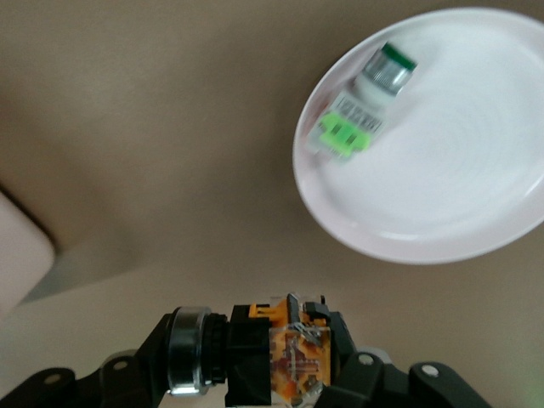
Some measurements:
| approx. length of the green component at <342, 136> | 3 cm. |
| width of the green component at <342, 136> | 2 cm. |
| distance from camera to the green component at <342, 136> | 22 cm. |
